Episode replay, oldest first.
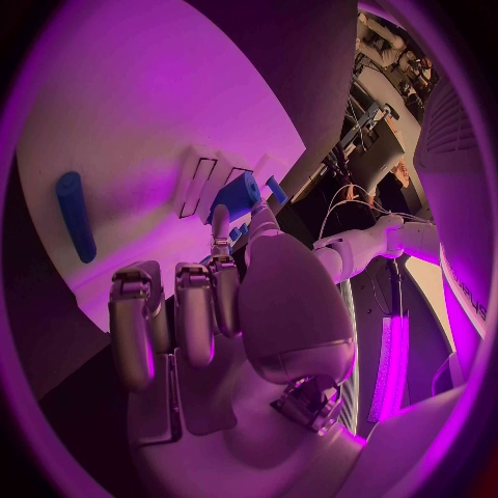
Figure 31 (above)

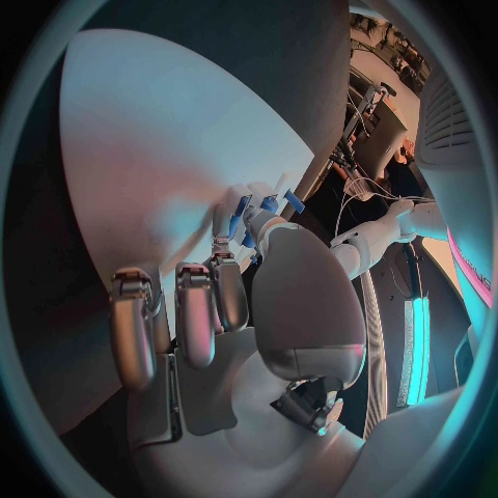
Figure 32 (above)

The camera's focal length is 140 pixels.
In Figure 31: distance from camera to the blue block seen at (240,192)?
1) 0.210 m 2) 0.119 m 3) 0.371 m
2) 0.119 m
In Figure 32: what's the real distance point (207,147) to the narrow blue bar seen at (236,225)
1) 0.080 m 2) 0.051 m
1) 0.080 m
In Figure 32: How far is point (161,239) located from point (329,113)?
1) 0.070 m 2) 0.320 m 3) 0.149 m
2) 0.320 m
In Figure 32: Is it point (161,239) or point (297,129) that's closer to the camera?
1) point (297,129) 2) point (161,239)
2) point (161,239)
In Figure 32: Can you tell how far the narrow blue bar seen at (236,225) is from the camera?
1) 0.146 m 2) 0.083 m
1) 0.146 m
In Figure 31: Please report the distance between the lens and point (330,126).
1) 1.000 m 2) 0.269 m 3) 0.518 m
2) 0.269 m
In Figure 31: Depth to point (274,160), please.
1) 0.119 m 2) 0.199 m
2) 0.199 m
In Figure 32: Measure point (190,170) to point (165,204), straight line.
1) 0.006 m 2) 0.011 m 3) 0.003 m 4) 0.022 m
4) 0.022 m
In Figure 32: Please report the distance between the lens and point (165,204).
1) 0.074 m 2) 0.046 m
1) 0.074 m
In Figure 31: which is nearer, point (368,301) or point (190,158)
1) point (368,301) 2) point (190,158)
2) point (190,158)
